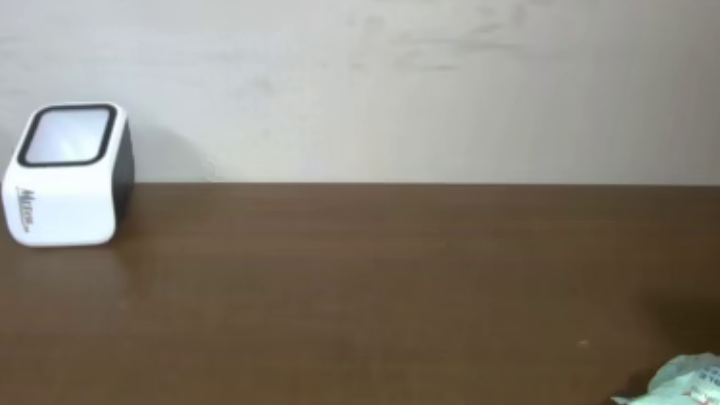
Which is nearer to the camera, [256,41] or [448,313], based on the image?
[448,313]

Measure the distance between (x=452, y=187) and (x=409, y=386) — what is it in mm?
300

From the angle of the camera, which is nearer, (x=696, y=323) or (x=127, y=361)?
(x=127, y=361)

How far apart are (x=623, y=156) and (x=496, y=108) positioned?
0.14m

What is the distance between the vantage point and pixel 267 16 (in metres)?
0.57

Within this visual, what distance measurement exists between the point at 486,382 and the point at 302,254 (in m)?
0.20

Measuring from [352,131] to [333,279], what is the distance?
19.3cm

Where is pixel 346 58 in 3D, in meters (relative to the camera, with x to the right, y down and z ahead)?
(-0.014, -0.131, 0.586)

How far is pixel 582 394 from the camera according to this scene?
0.36 m

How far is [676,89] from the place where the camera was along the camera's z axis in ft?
1.97

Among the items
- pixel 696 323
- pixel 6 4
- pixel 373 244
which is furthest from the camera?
pixel 6 4

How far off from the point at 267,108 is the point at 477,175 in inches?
8.53

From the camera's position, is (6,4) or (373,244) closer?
(373,244)

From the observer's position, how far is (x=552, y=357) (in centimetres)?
38.8

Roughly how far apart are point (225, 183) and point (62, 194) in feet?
0.59

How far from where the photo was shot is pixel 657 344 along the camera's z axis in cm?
40.2

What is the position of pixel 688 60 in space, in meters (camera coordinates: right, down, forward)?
(0.293, -0.126, 0.588)

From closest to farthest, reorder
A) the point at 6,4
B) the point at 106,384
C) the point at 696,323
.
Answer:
1. the point at 106,384
2. the point at 696,323
3. the point at 6,4

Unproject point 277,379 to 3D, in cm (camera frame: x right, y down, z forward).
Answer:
(-5.0, 10.6, 36.5)

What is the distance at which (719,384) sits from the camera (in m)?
0.32

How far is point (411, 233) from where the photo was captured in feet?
1.76

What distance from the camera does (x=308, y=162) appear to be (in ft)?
2.06

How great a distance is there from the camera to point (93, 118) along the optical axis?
55.0 cm
